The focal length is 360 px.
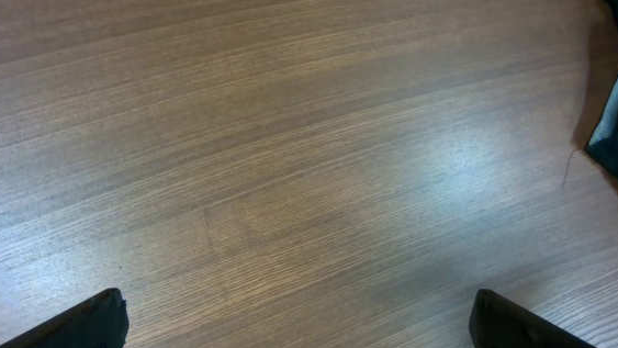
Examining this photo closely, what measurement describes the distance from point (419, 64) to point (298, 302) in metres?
0.297

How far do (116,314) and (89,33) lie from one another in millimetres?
337

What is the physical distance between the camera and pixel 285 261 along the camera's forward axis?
34.7 cm

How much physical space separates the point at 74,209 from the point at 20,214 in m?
0.042

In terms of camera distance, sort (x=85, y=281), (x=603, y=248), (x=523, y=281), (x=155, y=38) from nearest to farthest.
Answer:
(x=85, y=281) → (x=155, y=38) → (x=523, y=281) → (x=603, y=248)

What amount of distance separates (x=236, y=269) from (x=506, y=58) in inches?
16.07

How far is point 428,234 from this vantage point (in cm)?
38.8

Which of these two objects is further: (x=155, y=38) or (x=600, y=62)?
(x=600, y=62)

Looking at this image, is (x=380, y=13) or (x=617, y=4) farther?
(x=617, y=4)

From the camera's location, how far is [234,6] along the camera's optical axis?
0.372 m

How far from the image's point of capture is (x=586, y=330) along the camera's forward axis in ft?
1.375

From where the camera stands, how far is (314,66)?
384 millimetres

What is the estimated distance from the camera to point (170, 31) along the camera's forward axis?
0.352 m

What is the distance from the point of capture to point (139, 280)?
0.314 m

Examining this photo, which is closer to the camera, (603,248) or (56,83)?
(56,83)

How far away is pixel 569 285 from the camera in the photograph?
422mm

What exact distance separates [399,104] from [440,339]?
257mm

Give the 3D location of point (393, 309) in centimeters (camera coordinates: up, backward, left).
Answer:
(-14.0, -36.7, -8.7)

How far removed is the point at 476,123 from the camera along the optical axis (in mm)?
423

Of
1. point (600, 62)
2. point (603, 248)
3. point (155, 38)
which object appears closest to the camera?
point (155, 38)

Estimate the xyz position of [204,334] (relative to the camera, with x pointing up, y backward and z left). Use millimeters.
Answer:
(-147, -321, 96)

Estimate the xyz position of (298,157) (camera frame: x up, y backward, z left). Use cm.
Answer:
(1.7, -36.5, 1.2)

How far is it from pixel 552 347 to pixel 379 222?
1.024 ft
